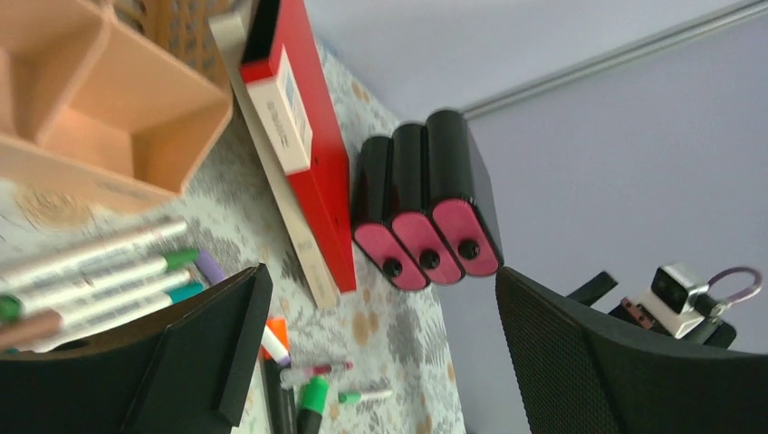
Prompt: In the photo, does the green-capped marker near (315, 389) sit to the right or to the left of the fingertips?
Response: left

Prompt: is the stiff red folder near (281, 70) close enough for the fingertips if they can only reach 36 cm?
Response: yep

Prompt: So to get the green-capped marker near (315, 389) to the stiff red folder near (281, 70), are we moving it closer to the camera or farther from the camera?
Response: closer

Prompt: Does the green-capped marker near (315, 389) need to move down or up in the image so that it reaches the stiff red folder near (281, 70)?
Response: up

